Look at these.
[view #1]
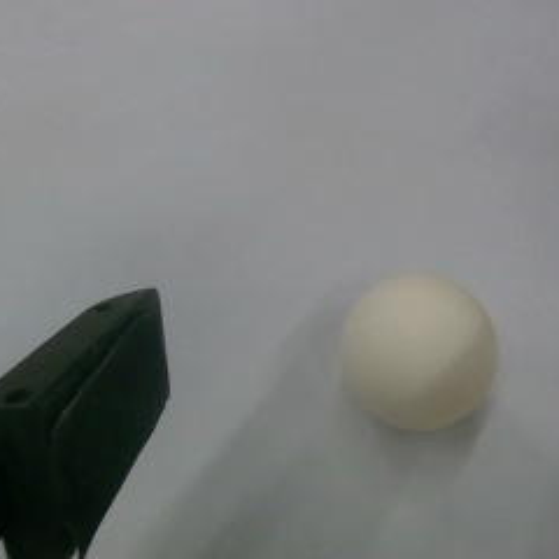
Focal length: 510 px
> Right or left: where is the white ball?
right
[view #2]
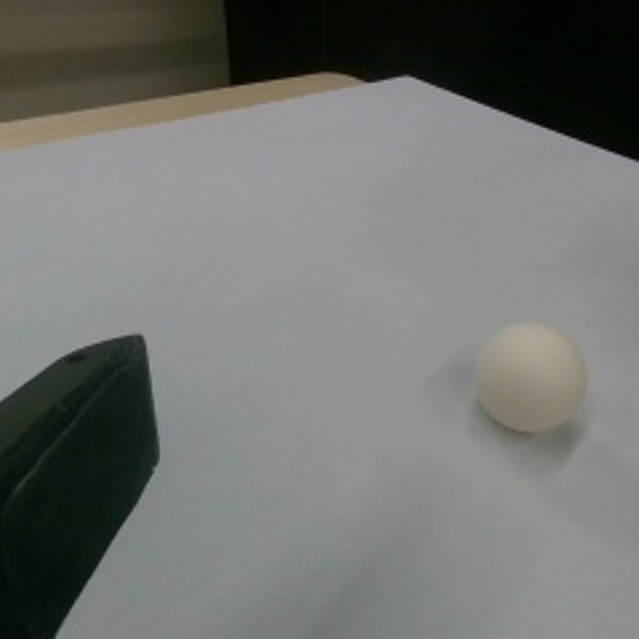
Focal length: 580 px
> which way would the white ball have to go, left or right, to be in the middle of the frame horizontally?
left
